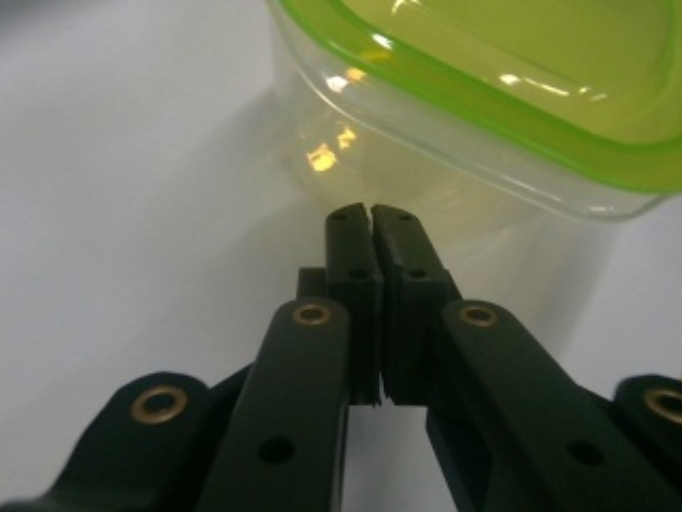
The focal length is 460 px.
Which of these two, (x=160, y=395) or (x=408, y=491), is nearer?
(x=160, y=395)

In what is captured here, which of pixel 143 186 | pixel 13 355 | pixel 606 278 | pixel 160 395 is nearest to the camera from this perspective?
pixel 160 395

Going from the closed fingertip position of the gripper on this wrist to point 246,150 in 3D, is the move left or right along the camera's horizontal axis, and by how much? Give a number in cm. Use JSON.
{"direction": "left", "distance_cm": 3.4}

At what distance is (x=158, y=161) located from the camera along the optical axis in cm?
11.5

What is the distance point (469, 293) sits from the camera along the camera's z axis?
112 millimetres

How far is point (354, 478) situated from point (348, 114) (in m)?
0.09

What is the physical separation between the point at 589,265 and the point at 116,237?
0.427 ft

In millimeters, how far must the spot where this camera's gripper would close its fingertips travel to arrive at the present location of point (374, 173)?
25

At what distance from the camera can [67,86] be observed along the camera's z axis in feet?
0.38

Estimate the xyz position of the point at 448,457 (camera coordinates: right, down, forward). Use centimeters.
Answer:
(1.7, 3.2, 7.3)

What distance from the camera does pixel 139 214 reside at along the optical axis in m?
0.11

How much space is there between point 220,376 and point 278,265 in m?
0.03

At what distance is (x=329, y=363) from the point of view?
64mm

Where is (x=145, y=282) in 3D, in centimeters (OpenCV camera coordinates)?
(-4.4, 0.6, 10.3)

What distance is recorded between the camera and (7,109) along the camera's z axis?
11.0 cm

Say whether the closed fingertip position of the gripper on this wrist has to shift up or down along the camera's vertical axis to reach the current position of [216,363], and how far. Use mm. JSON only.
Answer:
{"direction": "down", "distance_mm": 21}

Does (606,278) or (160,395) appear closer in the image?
(160,395)

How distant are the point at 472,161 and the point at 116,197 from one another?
95 mm

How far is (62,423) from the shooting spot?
89 millimetres

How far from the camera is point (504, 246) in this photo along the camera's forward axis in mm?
125

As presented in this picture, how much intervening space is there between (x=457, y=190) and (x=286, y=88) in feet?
0.18

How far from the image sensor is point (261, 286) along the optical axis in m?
0.11

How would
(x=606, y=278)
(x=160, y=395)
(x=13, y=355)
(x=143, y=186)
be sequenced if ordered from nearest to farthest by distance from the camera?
(x=160, y=395) → (x=13, y=355) → (x=143, y=186) → (x=606, y=278)

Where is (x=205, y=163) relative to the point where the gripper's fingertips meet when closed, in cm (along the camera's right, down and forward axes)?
(-4.4, -2.6, 0.7)

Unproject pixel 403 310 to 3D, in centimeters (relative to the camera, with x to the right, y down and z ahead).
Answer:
(1.1, 0.9, 8.0)

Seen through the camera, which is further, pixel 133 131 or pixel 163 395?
pixel 133 131

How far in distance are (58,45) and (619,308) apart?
6.74 inches
